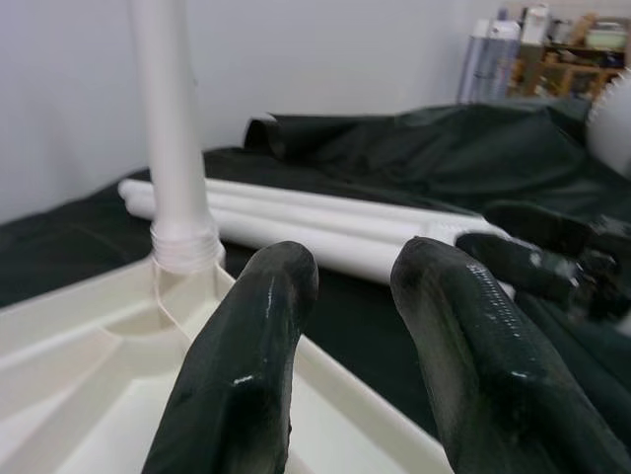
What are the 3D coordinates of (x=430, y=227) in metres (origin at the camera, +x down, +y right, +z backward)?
(-0.007, 0.091, -0.331)

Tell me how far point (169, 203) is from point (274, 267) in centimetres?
22.8

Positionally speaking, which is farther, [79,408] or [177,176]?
[177,176]

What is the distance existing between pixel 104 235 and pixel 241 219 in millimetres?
122

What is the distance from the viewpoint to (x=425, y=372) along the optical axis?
0.081 m

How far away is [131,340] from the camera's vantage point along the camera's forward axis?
0.742 feet

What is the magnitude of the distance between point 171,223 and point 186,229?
0.48 inches

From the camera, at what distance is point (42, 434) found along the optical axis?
0.180 metres

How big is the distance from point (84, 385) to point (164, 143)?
15.2 centimetres

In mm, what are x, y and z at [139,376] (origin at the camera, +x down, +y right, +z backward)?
(75, -97, -211)

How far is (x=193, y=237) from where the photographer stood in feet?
0.949

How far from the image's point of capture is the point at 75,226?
0.366 meters

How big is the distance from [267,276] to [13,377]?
0.196 metres

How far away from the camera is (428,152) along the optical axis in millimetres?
554

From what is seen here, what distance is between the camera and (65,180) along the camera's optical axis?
429 millimetres

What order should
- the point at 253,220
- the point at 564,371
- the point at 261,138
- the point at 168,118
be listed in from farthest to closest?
the point at 261,138 > the point at 253,220 > the point at 168,118 > the point at 564,371

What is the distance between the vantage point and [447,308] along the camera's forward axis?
0.069 metres

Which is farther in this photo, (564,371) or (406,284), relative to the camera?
(406,284)

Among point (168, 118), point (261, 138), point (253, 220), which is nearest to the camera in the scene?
point (168, 118)

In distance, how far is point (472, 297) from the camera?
0.217 feet

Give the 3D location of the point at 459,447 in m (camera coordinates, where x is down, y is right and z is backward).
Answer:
(0.035, 0.023, -0.065)

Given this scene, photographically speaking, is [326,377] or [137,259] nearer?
[326,377]

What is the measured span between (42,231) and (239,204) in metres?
0.178
